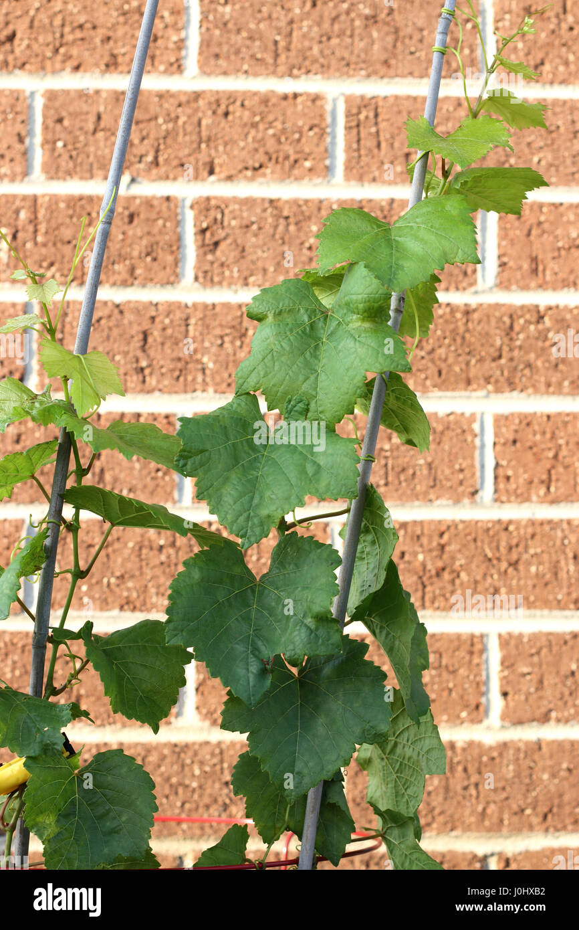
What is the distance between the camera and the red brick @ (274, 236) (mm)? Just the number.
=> 947
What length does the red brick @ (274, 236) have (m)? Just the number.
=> 0.241
